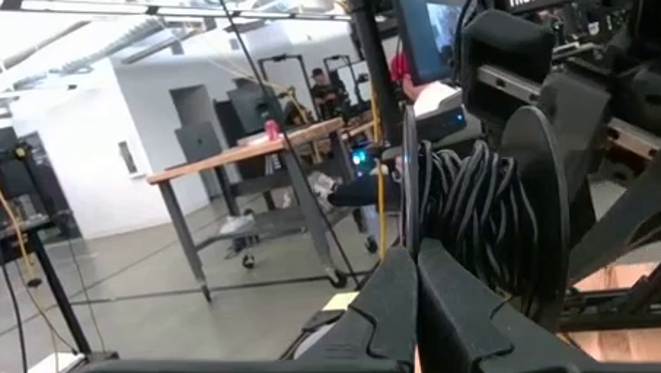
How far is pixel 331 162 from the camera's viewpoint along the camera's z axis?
11.297 feet

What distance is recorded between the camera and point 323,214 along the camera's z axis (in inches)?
114.72

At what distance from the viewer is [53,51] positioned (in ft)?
18.319

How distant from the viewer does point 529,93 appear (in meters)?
0.220

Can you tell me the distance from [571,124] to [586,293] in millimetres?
577

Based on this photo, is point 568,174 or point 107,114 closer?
point 568,174

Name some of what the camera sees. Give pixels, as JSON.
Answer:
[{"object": "cord", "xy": [475, 216]}]

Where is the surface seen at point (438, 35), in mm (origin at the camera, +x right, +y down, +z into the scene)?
(248, -343, 1053)

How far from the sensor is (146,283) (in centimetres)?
421.6

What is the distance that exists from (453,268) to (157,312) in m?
3.652

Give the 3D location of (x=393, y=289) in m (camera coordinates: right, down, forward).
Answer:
(0.011, 0.017, 0.078)

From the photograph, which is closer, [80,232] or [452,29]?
[452,29]

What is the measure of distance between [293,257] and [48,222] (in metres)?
1.697

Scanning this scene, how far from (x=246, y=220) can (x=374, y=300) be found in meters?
3.572

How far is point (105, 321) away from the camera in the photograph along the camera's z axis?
3.569 meters

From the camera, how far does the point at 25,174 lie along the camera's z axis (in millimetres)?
2446

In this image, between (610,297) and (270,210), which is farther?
(270,210)

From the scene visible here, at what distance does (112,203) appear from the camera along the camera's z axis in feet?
19.751
